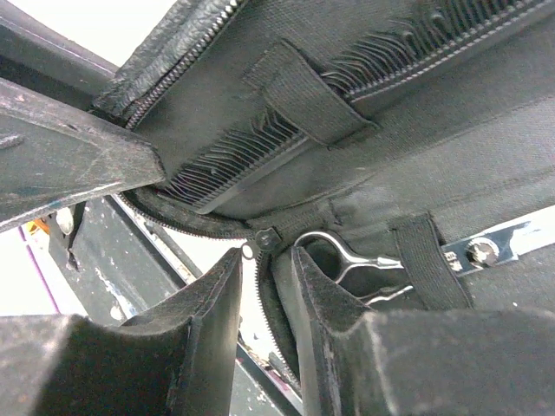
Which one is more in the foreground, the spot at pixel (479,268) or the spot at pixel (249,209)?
The spot at pixel (479,268) is in front.
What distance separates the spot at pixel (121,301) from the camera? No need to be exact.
Roughly 28 cm.
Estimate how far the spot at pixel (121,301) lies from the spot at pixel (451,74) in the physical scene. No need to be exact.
Close to 28 cm.
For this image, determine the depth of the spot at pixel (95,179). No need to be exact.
10 cm.
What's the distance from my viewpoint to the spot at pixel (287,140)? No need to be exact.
It's about 12 cm away.
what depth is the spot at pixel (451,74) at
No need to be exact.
Approximately 11 cm.
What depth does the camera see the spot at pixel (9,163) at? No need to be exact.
I'd estimate 9 cm.
